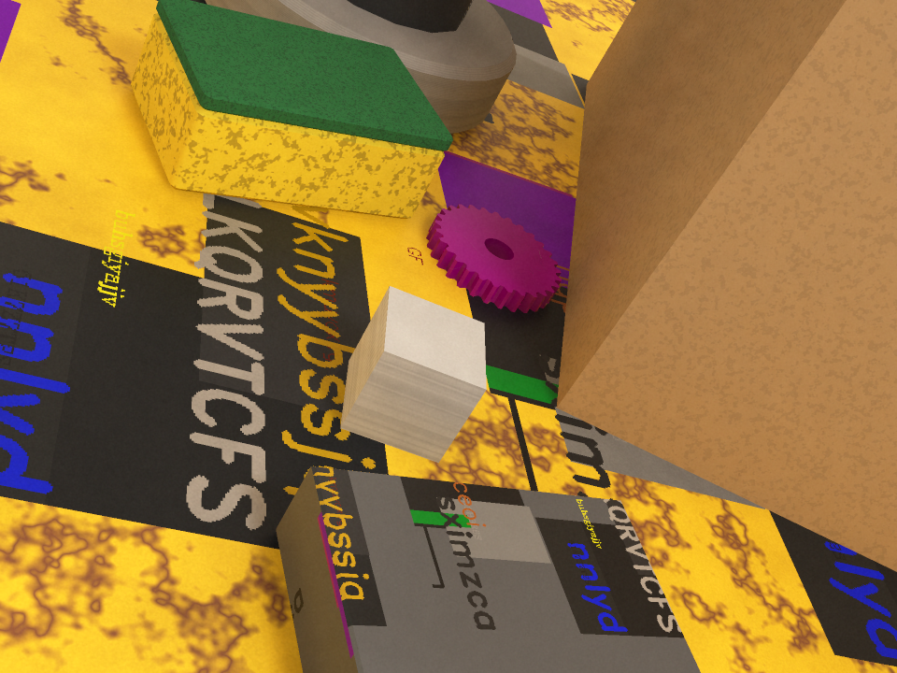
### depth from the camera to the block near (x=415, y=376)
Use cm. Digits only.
30.7

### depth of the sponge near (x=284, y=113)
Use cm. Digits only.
36.3

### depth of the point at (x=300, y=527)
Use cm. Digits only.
26.6

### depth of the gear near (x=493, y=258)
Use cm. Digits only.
41.4

